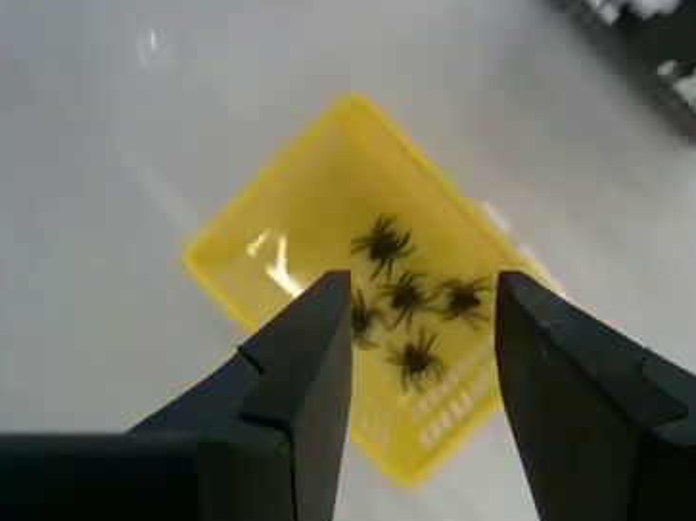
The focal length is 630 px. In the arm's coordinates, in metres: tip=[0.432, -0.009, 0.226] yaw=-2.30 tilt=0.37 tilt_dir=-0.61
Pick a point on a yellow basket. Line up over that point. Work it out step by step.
Yellow basket: at (271, 234)
Spot straight below the gripper: (417, 240)
Gap right in the image ≈ -0.078 m
Gap up in the image ≈ 0.003 m
Image right, in the arm's axes = (cos(yaw), sin(yaw)) = (cos(-2.30), sin(-2.30)) = (-0.666, -0.746)
Image up, in the arm's axes = (-sin(yaw), cos(yaw)) = (0.746, -0.666)
Move = gap right · image right + gap up · image up = -0.078 · (-0.666, -0.746) + 0.003 · (0.746, -0.666) = (0.054, 0.056) m
Target = tip + move = (0.432, -0.009) + (0.054, 0.056) = (0.486, 0.047) m
Length of the move = √(0.054² + 0.056²) = 0.078 m
Already lined up (within 0.02 m)? 0.078 ≥ 0.02, so no
